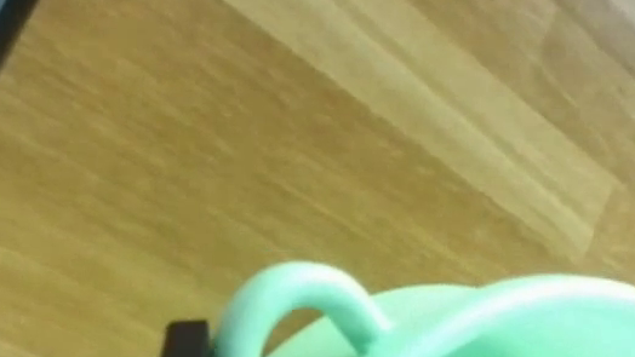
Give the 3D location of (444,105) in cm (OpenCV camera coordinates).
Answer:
(3.2, -1.8, 22.7)

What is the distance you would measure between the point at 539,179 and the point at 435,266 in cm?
4.2

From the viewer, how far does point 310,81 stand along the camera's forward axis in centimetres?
20.6

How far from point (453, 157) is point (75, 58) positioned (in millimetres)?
99

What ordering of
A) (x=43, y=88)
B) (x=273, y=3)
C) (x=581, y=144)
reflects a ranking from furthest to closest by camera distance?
(x=581, y=144)
(x=273, y=3)
(x=43, y=88)

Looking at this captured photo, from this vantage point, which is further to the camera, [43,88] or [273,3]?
[273,3]

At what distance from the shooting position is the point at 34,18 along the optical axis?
17.3cm

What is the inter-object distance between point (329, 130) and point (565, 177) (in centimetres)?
7.9

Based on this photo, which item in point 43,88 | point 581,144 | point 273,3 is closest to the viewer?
point 43,88

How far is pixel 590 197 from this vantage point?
0.841 feet

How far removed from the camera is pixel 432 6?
8.79 inches

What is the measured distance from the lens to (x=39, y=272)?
0.176 metres

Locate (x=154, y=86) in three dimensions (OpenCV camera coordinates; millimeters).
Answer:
(-34, -19, 187)

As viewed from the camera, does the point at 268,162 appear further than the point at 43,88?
Yes

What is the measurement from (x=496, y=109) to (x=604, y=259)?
0.061 metres

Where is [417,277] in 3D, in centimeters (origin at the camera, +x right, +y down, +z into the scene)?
(2.5, 2.5, 22.6)

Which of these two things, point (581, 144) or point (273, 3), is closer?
point (273, 3)

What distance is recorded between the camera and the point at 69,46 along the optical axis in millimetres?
178

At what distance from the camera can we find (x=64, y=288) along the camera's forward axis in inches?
7.05

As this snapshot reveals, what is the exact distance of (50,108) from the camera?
0.578 feet

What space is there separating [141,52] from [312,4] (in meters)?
0.043

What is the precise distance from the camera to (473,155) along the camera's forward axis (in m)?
0.233

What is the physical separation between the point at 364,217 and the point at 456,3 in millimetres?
59
